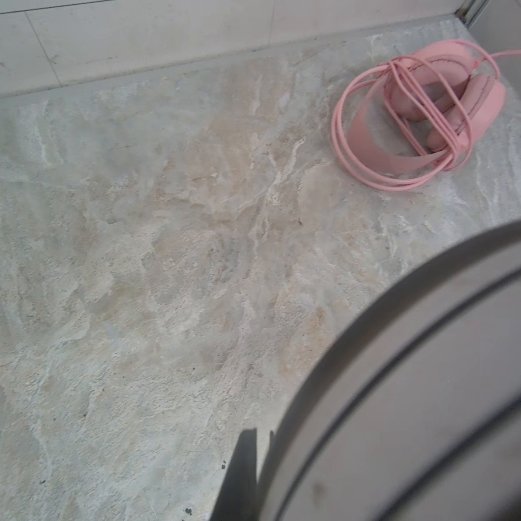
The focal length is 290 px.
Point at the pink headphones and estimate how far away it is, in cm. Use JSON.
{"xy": [467, 105], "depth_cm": 38.0}
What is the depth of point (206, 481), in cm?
28.5
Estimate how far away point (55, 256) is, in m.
0.327
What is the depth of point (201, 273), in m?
0.347
